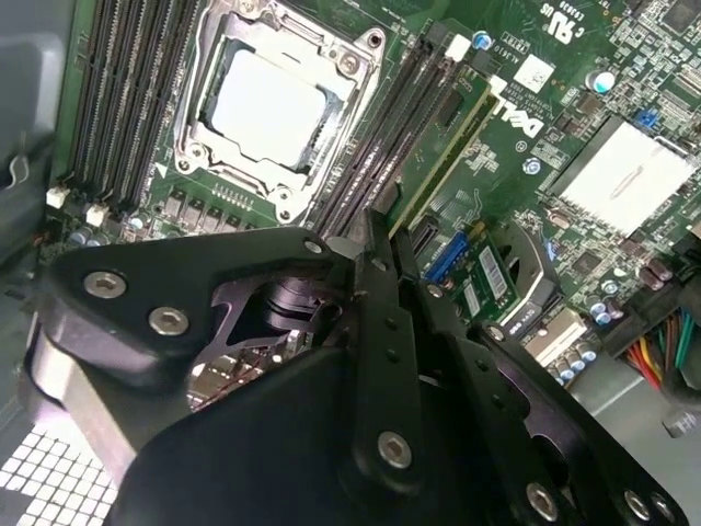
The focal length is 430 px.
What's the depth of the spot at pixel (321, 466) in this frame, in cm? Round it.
Approximately 6 centimeters.

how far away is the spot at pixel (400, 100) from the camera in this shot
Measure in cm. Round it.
Approximately 19 centimeters.

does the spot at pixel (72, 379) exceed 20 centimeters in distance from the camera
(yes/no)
No.

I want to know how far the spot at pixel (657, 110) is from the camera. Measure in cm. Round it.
Approximately 19 centimeters.

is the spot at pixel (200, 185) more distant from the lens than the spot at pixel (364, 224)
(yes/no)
Yes.

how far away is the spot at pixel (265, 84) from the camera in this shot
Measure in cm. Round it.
Approximately 19 centimeters.

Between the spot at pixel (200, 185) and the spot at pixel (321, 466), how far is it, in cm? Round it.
Approximately 19 centimeters.

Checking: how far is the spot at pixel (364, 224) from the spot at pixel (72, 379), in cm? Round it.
Approximately 10 centimeters.

